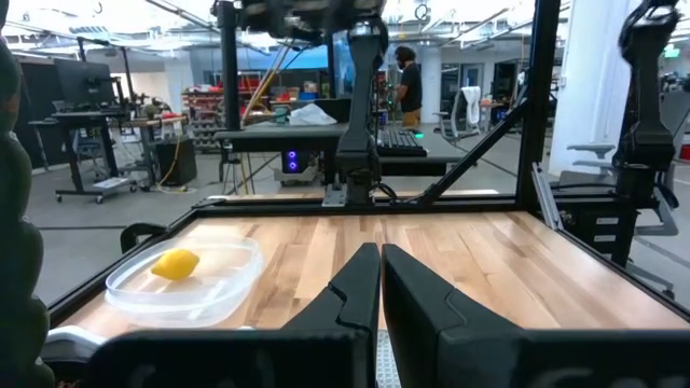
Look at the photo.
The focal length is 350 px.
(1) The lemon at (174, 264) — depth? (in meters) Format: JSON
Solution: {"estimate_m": 0.519}
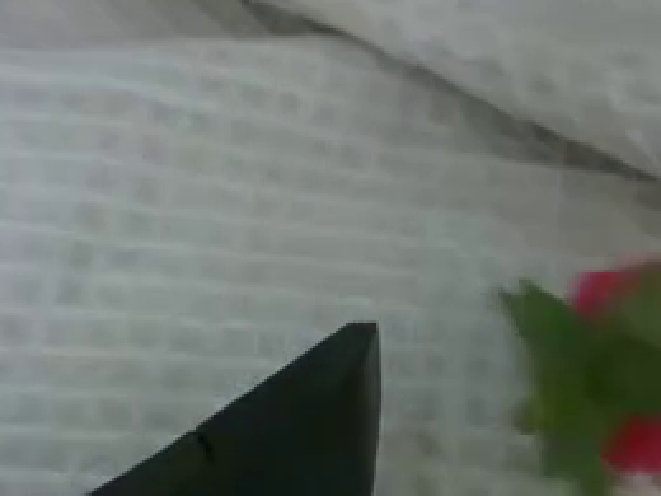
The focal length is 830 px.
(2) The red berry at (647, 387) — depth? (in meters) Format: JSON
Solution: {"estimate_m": 0.120}
